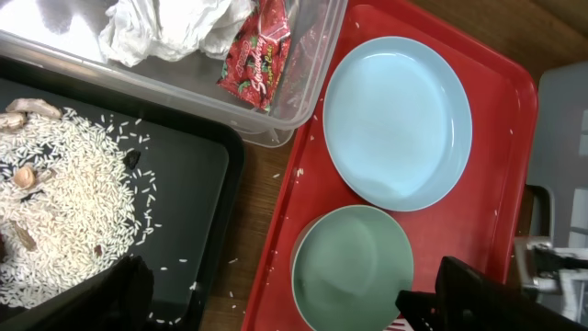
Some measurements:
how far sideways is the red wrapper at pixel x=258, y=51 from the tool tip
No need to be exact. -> It comes to 3 cm to the left.
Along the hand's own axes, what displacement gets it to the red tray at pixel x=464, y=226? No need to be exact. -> The TCP reaches the red tray at pixel x=464, y=226 after a tool-frame translation of 20 cm to the right, 15 cm down and 22 cm forward.
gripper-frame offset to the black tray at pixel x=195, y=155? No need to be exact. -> Move 9 cm to the left, 4 cm down and 17 cm forward.
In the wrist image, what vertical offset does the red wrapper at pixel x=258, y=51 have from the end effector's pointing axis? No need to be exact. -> 5 cm up in the wrist view.
